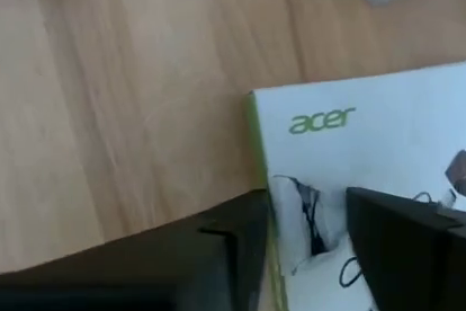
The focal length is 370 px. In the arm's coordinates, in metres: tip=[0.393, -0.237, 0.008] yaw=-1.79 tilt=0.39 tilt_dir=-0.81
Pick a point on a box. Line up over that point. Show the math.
Box: at (307, 218)
Spot straight below the gripper: (303, 202)
Offset right in the picture ≈ -0.004 m
Offset up in the picture ≈ -0.001 m
Picture right, in the arm's axes = (cos(yaw), sin(yaw)) = (cos(-1.79), sin(-1.79)) = (-0.217, -0.976)
Picture up, in the arm's axes = (-sin(yaw), cos(yaw)) = (0.976, -0.217)
Move = offset right × picture right + offset up × picture up = -0.004 × (-0.217, -0.976) + (-0.001) × (0.976, -0.217) = (0.000, 0.004) m
Goal = tip + move = (0.393, -0.237) + (0.000, 0.004) = (0.393, -0.233) m
Distance to move = √(0.000² + 0.004²) = 0.004 m
Lined up to begin with (within 0.02 m)? 0.004 < 0.02, so yes
